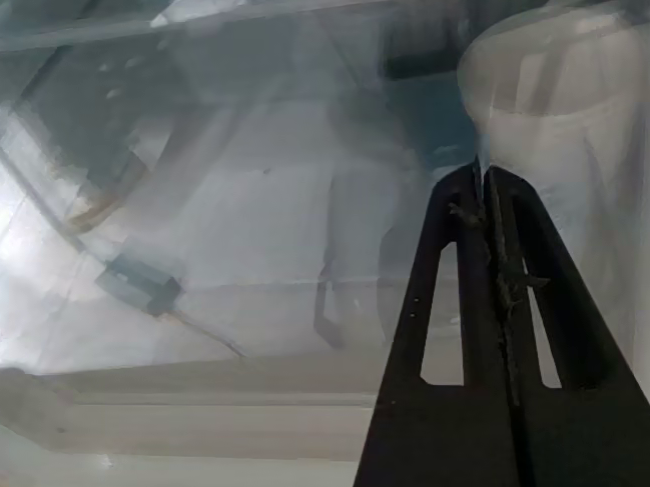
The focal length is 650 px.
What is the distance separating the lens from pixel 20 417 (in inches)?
13.84

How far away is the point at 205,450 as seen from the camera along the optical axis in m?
0.326

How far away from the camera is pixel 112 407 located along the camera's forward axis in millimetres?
347

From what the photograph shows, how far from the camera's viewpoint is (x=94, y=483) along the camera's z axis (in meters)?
0.361
